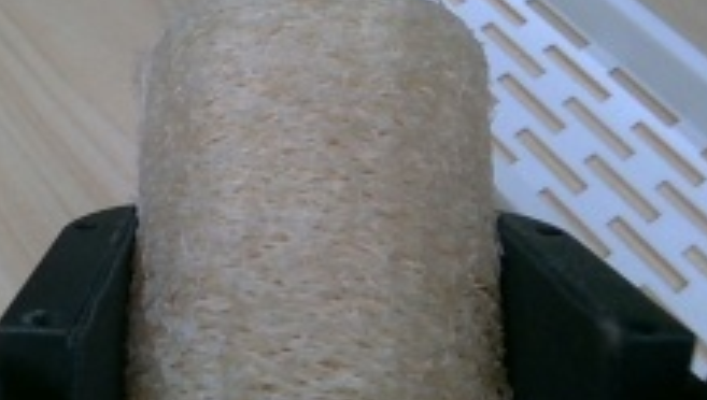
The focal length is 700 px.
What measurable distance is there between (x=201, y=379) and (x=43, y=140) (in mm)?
133

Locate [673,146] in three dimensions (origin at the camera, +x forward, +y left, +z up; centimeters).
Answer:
(20.0, -8.2, 1.4)

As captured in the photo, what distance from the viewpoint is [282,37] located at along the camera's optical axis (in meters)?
0.070

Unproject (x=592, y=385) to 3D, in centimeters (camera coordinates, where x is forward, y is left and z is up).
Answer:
(7.1, -2.2, -1.8)

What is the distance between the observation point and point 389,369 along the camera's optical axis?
64 mm

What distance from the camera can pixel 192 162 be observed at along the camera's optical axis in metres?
0.069

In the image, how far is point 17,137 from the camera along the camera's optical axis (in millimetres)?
173

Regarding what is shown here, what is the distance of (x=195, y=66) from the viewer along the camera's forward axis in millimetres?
72

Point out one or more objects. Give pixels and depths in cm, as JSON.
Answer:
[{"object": "white slotted plastic rack", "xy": [669, 143], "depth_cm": 20.0}, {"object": "tan loofah sponge", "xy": [314, 304], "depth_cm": 6.4}]

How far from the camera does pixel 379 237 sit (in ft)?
0.219

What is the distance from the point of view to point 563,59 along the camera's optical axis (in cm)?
20.9

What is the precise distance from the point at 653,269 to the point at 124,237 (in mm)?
140

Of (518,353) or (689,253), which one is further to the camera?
(689,253)

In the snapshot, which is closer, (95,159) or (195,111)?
(195,111)

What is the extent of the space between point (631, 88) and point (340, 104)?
0.524 ft

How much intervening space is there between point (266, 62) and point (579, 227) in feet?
0.433

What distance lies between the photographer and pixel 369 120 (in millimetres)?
69

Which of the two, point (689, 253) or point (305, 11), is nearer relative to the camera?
point (305, 11)
